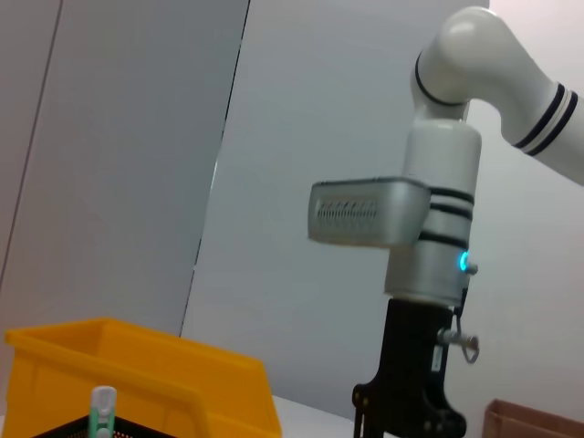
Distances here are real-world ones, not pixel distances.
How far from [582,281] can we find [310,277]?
1961mm

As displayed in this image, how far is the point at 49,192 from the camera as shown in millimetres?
600

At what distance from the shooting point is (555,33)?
2.43 metres

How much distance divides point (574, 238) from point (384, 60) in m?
1.88

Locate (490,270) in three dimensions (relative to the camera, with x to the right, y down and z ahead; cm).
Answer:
(91.2, 22.0, 249.9)

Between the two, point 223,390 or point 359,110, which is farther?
point 359,110

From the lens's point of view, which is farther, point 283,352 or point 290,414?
point 283,352

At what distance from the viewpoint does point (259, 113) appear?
37.53 inches

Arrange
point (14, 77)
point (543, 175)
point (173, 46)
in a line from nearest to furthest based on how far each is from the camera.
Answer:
1. point (14, 77)
2. point (173, 46)
3. point (543, 175)

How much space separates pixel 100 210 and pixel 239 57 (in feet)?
1.36

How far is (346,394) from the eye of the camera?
0.91m

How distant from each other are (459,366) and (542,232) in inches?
27.48

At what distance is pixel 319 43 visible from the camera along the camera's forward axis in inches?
37.20

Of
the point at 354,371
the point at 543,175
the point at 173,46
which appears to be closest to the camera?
the point at 173,46

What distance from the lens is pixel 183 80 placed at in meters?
0.81

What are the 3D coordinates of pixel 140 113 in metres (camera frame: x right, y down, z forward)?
(-0.188, -0.140, 0.725)

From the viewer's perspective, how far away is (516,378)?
248.9 centimetres

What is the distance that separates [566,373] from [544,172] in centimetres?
89.1

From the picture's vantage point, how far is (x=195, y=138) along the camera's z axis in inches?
34.43

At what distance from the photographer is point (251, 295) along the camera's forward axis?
943 mm

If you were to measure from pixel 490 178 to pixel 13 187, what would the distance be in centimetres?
227.1

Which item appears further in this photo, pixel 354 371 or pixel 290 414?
pixel 354 371

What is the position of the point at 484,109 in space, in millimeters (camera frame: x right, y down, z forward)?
(881, -497, 2495)
